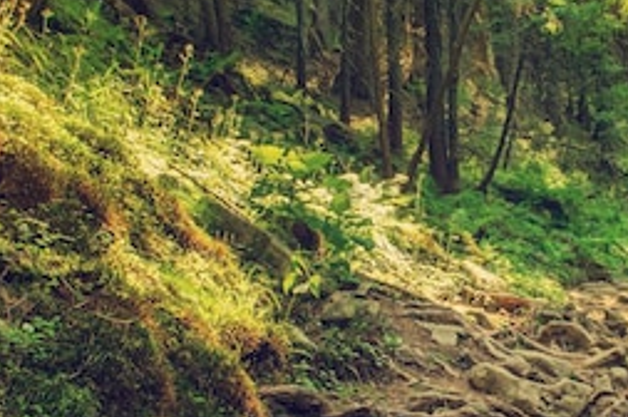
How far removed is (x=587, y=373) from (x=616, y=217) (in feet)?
48.8

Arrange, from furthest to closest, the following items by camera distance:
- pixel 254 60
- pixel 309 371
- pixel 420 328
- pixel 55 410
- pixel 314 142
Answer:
pixel 254 60 > pixel 314 142 > pixel 420 328 > pixel 309 371 > pixel 55 410

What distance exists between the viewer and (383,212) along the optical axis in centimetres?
1340

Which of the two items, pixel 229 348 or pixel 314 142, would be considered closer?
pixel 229 348

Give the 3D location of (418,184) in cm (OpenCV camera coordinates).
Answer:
(154, -35, 1633)

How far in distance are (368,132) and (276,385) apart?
13.9m

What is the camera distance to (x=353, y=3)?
867 inches

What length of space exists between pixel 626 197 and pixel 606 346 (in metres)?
17.9

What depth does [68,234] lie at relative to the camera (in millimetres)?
6509

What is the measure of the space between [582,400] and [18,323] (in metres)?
4.61

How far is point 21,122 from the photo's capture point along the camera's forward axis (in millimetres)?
7000

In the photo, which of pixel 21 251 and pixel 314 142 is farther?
pixel 314 142

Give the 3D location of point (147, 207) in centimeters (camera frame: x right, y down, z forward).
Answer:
(-110, 0, 772)

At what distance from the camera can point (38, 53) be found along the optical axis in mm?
9565

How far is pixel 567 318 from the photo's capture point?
1158cm

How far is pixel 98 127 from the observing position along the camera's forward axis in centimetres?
813

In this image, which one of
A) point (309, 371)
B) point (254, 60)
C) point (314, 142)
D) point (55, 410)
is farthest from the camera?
point (254, 60)

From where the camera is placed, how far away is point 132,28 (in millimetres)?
14425

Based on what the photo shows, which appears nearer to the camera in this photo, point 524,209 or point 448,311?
point 448,311

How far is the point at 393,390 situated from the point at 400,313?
1.92 m

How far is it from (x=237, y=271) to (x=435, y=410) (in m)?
1.72

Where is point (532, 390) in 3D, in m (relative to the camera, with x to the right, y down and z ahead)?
(1.68, 1.41, 8.41)

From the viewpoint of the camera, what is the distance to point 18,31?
1044 cm
